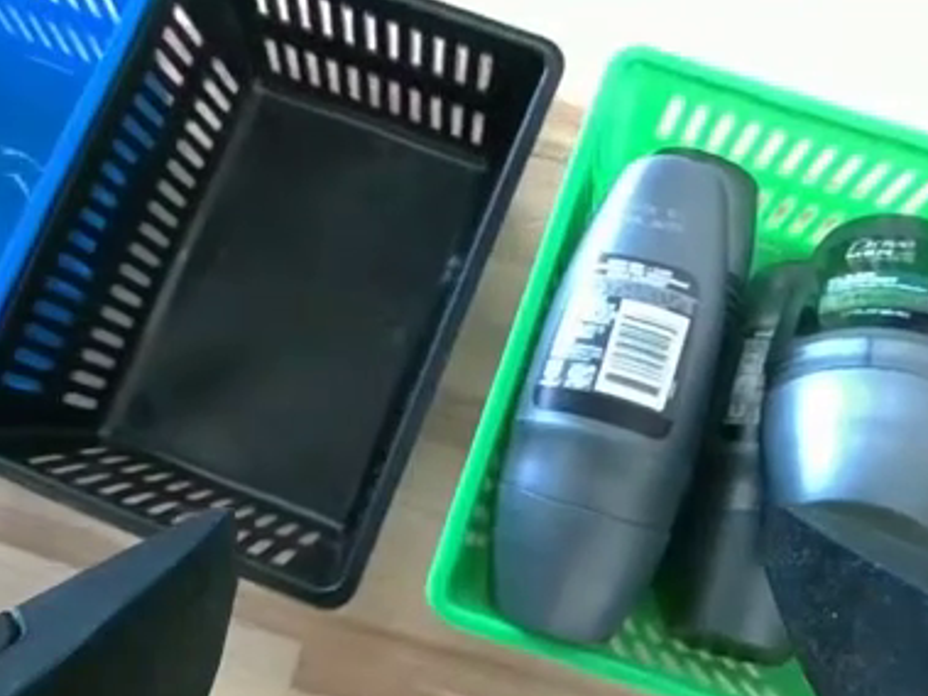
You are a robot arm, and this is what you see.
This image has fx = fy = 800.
Q: Would someone who claims the green basket @ 845,165 lies right of the image centre be mistaken?
A: no
Q: If the black basket @ 219,346 were knocked straight sideways toward the closer of the photo's left and right edges, which edge would it head for, left or right?
A: left
